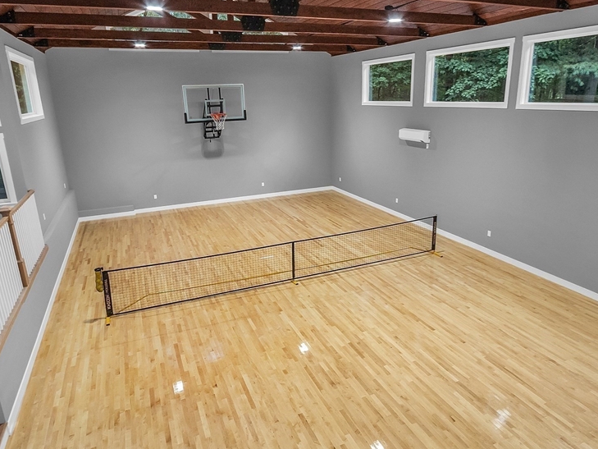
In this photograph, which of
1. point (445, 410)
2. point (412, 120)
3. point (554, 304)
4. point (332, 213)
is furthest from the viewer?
point (332, 213)

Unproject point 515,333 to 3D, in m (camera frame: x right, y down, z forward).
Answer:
(2.28, 1.14, 4.10)

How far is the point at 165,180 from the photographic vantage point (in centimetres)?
894

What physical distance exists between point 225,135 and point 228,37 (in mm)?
3200

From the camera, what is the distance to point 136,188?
8782mm

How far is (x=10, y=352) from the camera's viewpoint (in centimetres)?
341

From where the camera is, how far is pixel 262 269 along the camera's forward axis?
19.2ft

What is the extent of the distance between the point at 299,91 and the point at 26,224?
668cm

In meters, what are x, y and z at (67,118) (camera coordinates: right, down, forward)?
(-4.58, -2.11, 7.86)

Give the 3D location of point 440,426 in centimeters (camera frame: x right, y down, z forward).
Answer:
(109, 153, 303)

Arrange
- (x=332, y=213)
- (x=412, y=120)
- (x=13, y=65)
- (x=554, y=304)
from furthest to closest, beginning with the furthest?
1. (x=332, y=213)
2. (x=412, y=120)
3. (x=13, y=65)
4. (x=554, y=304)

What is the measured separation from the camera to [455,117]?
20.4 feet

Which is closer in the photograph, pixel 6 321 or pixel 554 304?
pixel 6 321

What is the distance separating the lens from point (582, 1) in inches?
163

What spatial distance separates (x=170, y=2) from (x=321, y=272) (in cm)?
383

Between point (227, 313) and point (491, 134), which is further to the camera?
point (491, 134)

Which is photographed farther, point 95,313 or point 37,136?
point 37,136

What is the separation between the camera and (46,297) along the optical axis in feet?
16.0

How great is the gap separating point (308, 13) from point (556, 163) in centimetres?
359

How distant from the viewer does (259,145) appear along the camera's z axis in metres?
9.47

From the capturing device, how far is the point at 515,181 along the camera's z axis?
213 inches

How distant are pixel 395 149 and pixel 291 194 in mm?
3281

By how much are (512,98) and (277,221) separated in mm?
4693
